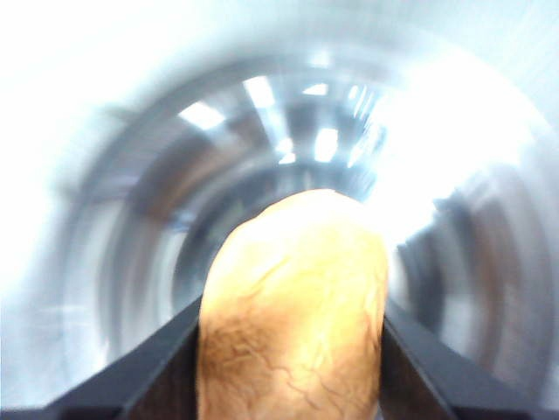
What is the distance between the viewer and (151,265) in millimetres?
253

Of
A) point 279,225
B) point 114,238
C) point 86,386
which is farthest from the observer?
point 114,238

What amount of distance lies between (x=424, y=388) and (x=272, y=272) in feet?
0.124

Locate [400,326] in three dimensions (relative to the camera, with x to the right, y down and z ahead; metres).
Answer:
(0.028, 0.030, 0.099)

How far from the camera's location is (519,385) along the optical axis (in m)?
0.186

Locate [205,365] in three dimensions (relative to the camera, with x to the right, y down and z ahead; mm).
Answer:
(-19, 36, 91)

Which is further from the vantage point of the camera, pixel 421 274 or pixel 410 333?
pixel 421 274

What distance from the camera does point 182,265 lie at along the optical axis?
0.260 meters

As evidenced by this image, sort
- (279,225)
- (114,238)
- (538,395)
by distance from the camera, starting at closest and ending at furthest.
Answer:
(279,225) → (538,395) → (114,238)

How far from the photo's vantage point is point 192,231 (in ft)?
0.856

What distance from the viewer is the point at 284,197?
26.2 centimetres

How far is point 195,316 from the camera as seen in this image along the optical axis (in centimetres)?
10.6

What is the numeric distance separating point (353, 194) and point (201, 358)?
0.569 ft

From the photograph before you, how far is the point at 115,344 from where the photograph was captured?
0.701ft

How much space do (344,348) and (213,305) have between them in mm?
31

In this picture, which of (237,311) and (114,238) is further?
(114,238)

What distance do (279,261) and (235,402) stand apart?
0.104 feet

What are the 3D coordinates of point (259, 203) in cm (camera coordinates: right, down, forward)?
(-1.8, -0.4, 26.3)

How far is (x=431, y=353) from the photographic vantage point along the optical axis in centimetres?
8.6

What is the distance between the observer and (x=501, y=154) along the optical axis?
0.223 meters

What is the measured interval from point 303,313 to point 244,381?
1.9 cm

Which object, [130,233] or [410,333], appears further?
[130,233]
